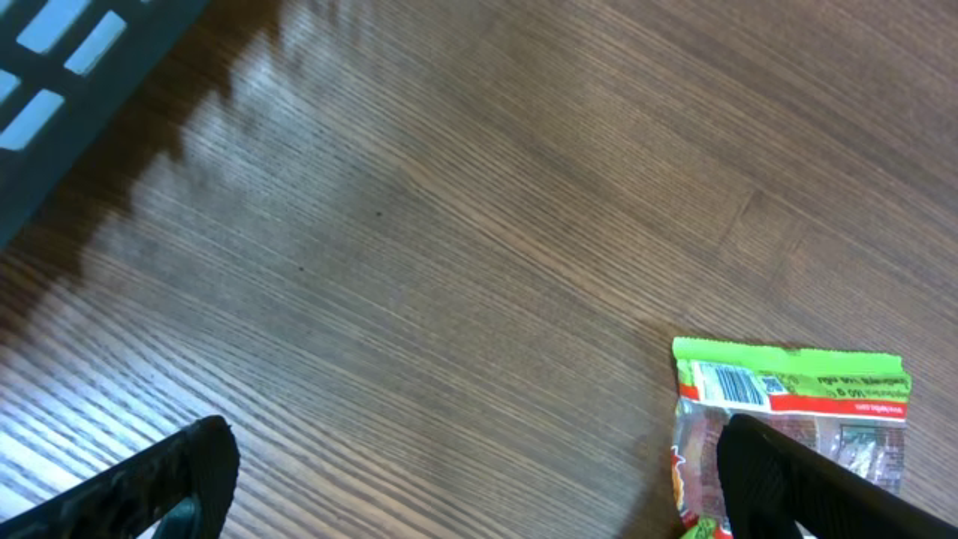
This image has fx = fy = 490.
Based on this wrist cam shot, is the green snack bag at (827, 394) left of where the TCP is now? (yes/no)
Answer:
No.
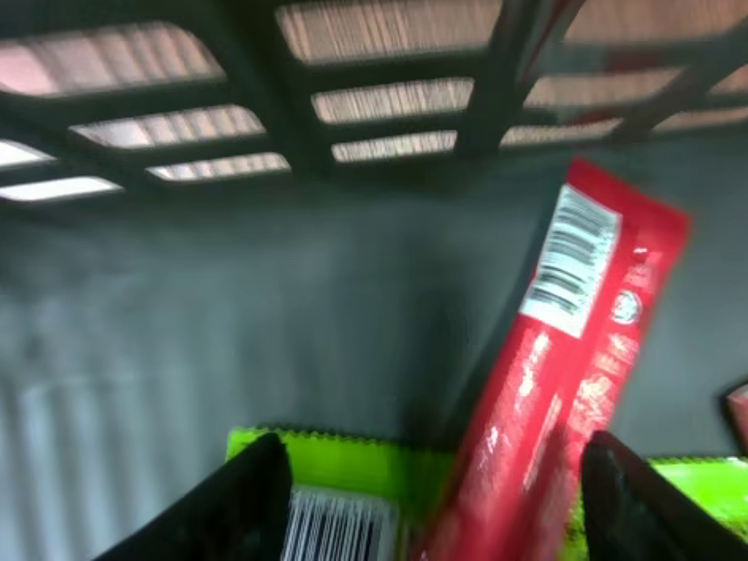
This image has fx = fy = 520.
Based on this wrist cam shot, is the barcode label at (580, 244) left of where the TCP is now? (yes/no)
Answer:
No.
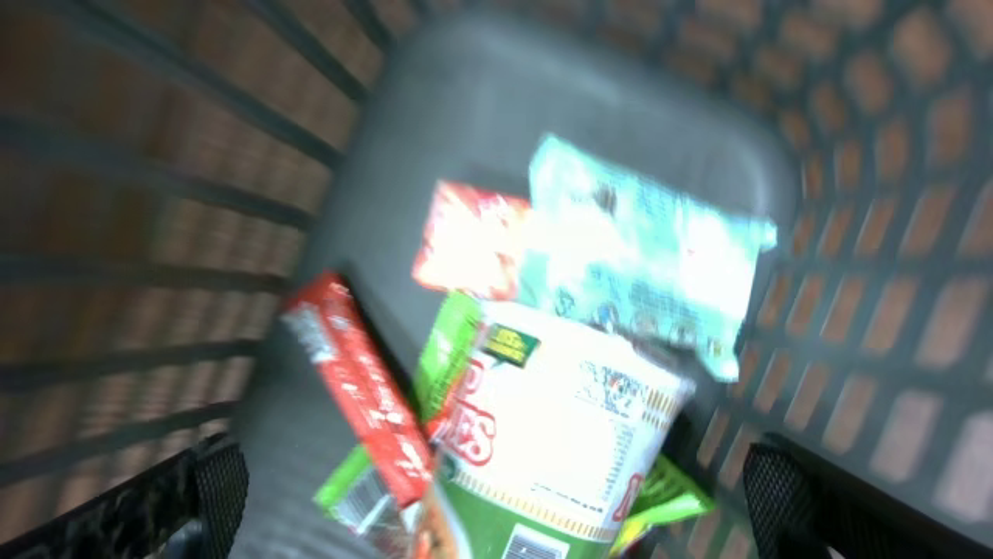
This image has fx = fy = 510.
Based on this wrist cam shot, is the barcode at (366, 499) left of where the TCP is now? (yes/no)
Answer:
Yes.
